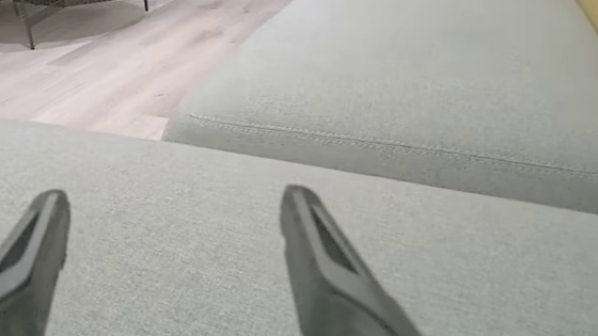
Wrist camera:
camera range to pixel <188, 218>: 38 cm.
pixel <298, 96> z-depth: 67 cm.
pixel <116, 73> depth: 174 cm.
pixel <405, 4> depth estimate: 100 cm.
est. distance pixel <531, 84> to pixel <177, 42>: 162 cm.
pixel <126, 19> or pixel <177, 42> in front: Pixel <177, 42>.
